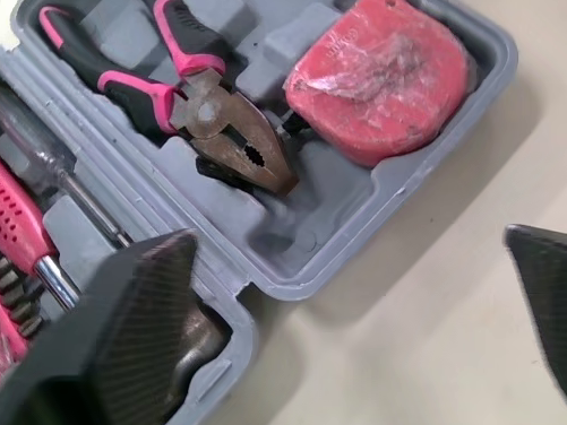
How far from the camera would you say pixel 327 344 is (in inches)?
5.71

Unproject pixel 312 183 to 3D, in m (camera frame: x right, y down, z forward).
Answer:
(0.010, -0.010, 0.156)

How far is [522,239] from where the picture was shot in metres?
0.088

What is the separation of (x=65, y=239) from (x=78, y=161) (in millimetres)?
32

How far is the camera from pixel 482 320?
13.1 centimetres

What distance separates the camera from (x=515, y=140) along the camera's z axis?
13.9 cm

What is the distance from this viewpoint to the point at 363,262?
0.147 metres

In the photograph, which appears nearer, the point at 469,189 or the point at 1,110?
the point at 469,189

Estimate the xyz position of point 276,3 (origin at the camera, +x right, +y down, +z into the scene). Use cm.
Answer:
(-0.3, -8.5, 18.0)

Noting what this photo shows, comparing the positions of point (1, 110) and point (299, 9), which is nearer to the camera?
point (299, 9)

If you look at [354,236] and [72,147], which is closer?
[354,236]

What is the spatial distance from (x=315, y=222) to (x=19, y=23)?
17.2cm

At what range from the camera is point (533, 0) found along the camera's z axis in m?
0.148

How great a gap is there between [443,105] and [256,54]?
78 mm

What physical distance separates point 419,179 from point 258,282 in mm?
60

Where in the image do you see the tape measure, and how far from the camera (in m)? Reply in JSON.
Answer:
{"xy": [378, 80], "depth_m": 0.143}

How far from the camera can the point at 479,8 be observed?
154 millimetres

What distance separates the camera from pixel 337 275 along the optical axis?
0.486 ft
